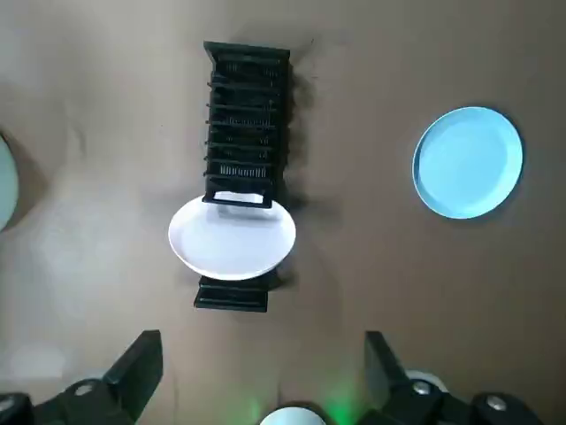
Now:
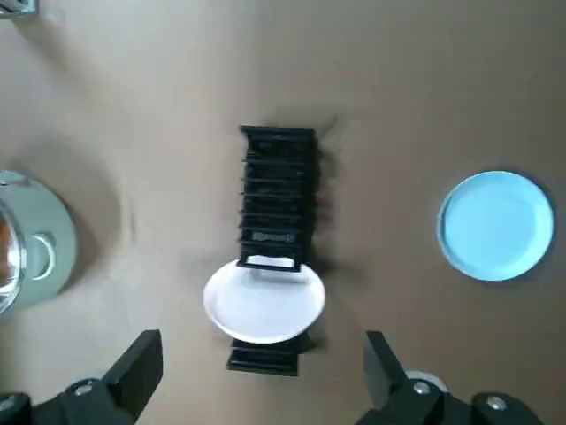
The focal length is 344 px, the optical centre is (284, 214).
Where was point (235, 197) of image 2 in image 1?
[200, 125]
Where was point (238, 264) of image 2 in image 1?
[204, 199]
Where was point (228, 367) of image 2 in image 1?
[195, 305]
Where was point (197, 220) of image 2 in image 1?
[158, 152]
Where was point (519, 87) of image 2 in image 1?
[509, 14]
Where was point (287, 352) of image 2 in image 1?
[257, 289]
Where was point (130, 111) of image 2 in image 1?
[70, 17]
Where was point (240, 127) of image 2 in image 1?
[205, 44]
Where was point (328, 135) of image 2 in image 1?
[302, 60]
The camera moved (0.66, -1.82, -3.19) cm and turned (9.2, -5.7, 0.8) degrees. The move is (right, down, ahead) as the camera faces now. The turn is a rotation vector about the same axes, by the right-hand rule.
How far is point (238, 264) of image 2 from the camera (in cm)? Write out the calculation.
In image 1: (204, 199)
Lens distortion: small
With the camera's turn undone = (204, 199) rotated by (-9.2, 5.7, -0.8) degrees = (239, 255)
Shift in y = 255 − 264 = -9 px, too small to triangulate
Depth by eye ≈ 56.6 cm
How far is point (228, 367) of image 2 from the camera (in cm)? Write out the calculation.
In image 1: (195, 305)
Lens distortion: small
With the camera's turn undone = (195, 305) rotated by (-9.2, 5.7, -0.8) degrees = (228, 366)
Shift in y = 366 − 367 = -1 px, too small to triangulate
Depth by eye ≈ 56.7 cm
